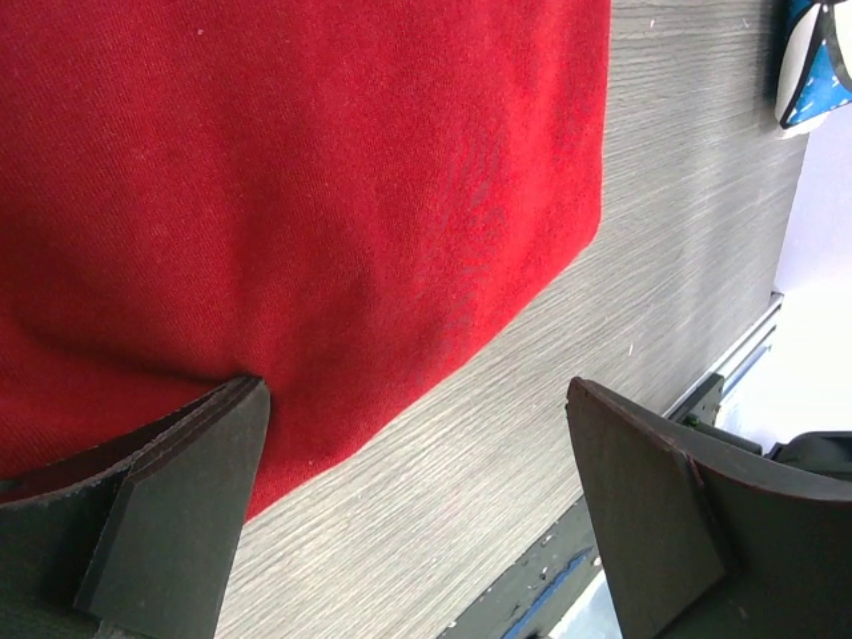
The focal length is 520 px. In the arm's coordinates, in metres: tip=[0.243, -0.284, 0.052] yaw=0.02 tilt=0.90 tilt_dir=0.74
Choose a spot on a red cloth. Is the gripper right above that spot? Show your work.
Red cloth: at (312, 196)
Going straight down, the gripper lands at: (386, 372)
Offset right in the picture ≈ -0.023 m
Offset up in the picture ≈ 0.054 m
Picture right, in the arm's axes = (cos(yaw), sin(yaw)) = (cos(0.02), sin(0.02)) = (1.000, 0.020)
Picture up, in the arm's axes = (-sin(yaw), cos(yaw)) = (-0.020, 1.000)
Move = offset right × picture right + offset up × picture up = -0.023 × (1.000, 0.020) + 0.054 × (-0.020, 1.000) = (-0.024, 0.054) m
New position = tip + move = (0.243, -0.284) + (-0.024, 0.054) = (0.219, -0.230) m
Distance to move = √((-0.024)² + 0.054²) = 0.059 m
Lined up (within 0.02 m)? 0.059 ≥ 0.02, so no
